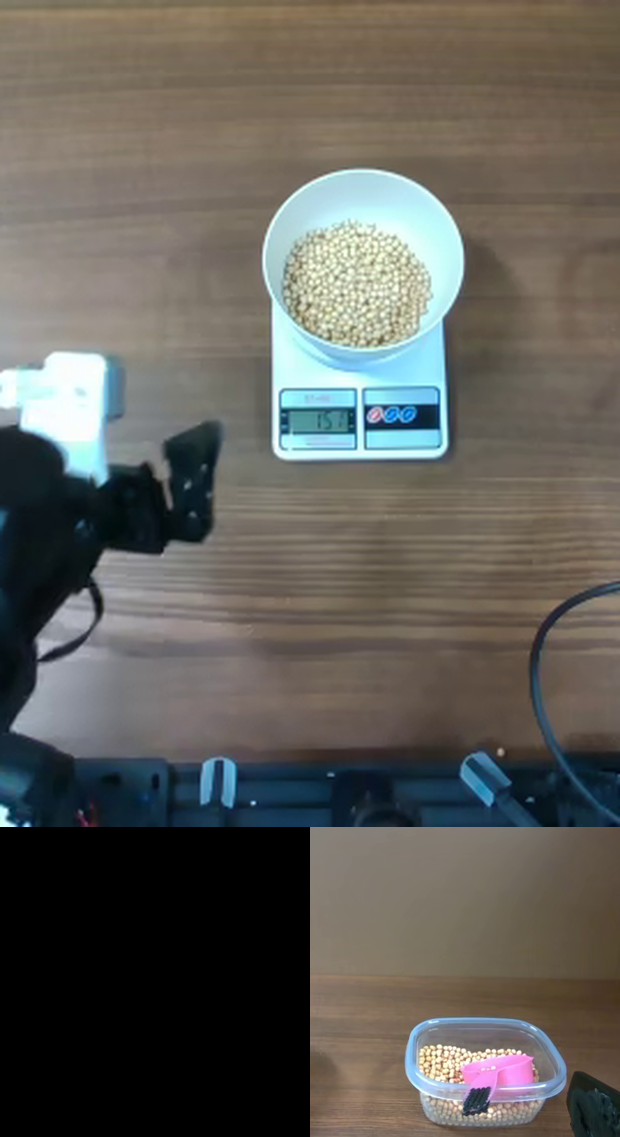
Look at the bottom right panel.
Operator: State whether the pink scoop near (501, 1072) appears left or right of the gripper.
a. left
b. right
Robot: b.
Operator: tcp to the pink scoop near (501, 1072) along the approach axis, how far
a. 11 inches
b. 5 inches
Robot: b.
